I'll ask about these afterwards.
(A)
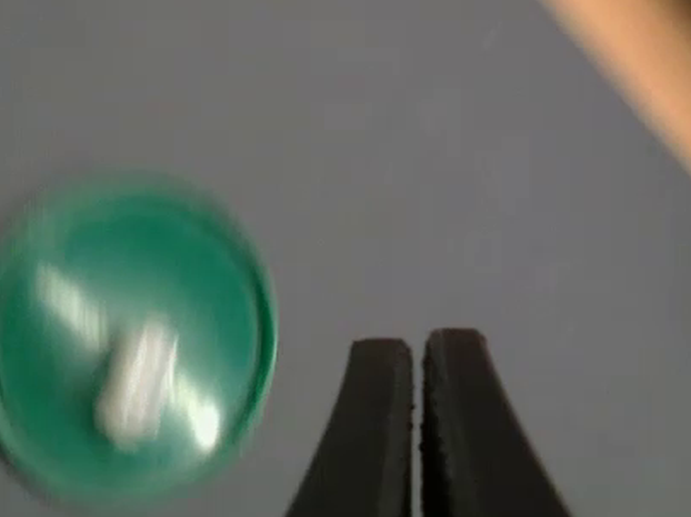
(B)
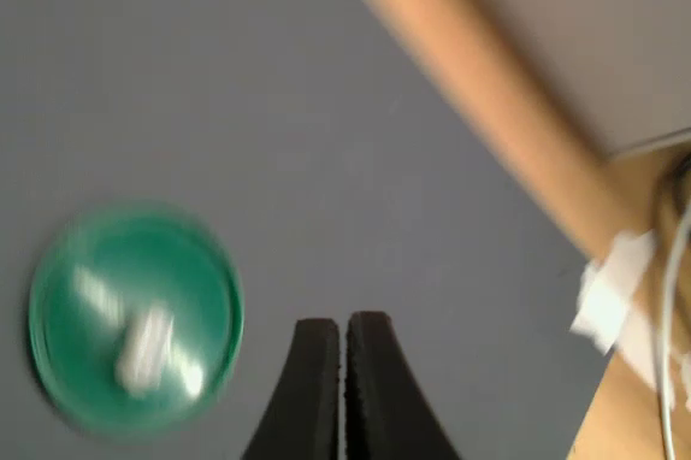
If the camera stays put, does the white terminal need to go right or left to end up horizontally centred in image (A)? Right.
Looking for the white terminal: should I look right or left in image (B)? Left.
